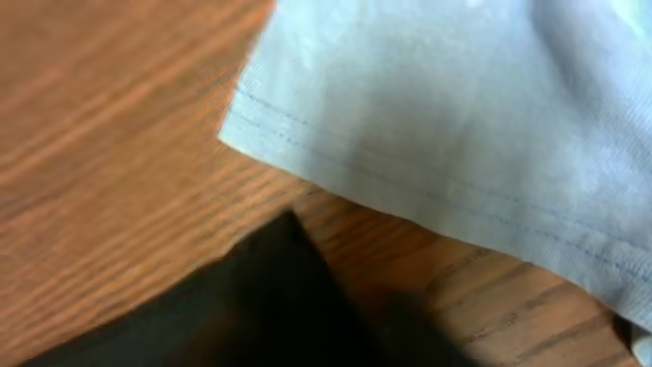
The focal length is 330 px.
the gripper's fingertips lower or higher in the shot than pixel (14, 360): higher
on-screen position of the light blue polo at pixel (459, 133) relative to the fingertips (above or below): above
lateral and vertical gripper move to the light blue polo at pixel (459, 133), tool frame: right 0.038 metres and up 0.046 metres
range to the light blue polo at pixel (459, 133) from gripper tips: 0.061 metres
